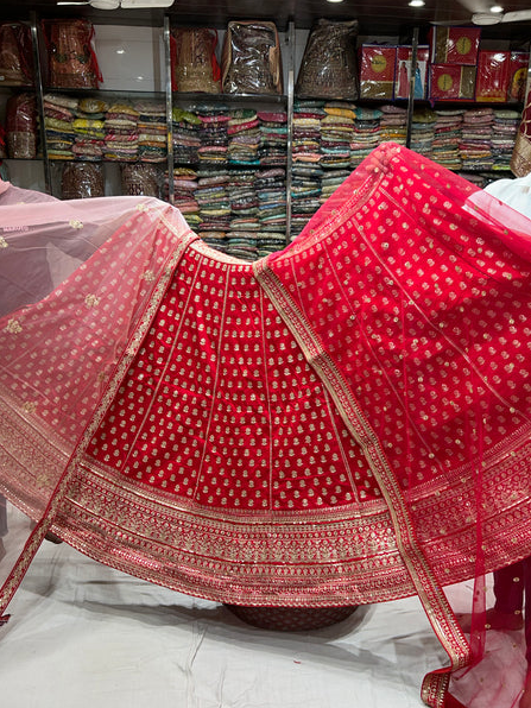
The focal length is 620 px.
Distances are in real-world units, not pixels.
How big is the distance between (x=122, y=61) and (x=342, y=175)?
1.62 m

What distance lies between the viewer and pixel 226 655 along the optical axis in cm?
167

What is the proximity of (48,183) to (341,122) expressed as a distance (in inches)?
77.9

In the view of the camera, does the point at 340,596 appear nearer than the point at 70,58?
Yes

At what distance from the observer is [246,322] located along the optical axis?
164 centimetres

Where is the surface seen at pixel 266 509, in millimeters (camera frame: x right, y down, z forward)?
(3, 413, 1627)

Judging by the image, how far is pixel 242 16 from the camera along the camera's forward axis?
3936 millimetres

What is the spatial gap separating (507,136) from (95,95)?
111 inches

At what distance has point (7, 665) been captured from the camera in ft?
5.30

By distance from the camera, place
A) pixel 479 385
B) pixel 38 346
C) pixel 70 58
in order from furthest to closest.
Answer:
pixel 70 58 > pixel 38 346 > pixel 479 385

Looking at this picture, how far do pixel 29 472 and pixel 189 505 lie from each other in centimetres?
45

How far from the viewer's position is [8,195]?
204cm

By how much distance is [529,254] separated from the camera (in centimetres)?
133

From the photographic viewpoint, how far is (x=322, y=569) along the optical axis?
1.59 metres

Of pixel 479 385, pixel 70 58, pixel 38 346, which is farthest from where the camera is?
pixel 70 58

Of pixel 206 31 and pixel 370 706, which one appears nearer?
pixel 370 706

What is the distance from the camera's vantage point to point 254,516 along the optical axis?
1634 mm

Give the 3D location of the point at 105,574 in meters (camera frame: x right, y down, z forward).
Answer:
(-0.53, 0.73, 2.04)

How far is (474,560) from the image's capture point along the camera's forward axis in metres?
1.45

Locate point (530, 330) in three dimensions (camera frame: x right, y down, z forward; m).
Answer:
(0.59, -0.05, 1.36)

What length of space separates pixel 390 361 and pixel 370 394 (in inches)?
3.9

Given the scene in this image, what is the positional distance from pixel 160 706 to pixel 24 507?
2.06ft

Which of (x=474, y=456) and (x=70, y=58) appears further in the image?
(x=70, y=58)
